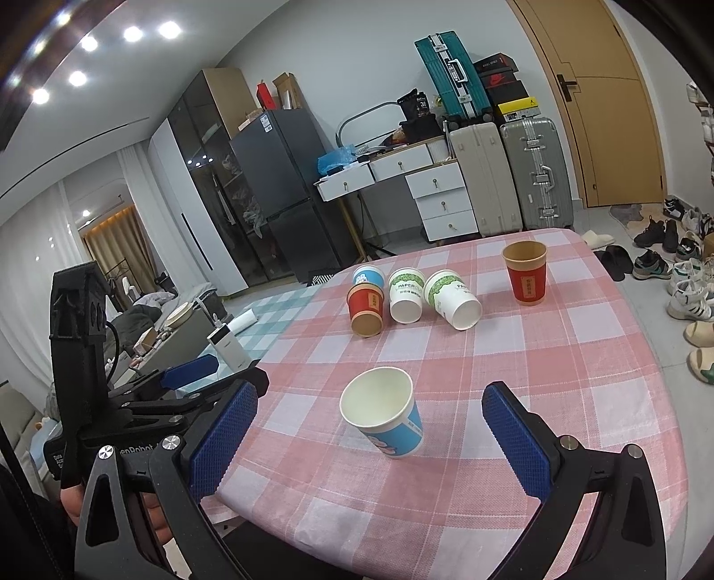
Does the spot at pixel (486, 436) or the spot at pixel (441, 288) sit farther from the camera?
the spot at pixel (441, 288)
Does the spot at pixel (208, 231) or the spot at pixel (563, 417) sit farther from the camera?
the spot at pixel (208, 231)
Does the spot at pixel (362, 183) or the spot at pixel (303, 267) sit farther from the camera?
the spot at pixel (303, 267)
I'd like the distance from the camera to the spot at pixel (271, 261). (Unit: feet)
8.4 ft
